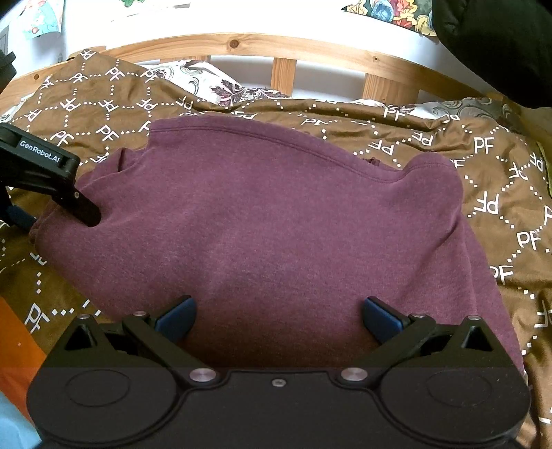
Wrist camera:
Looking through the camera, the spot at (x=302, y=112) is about 37.2 cm away.
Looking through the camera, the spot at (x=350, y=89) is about 48.0 cm away.
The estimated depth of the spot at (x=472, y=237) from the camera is 19.1 cm.
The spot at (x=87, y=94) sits 30.8 cm from the camera.
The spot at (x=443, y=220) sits 20.1 cm from the camera.
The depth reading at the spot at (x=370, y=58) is 41.6 cm.
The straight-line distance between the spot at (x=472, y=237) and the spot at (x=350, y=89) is 41.6 cm.
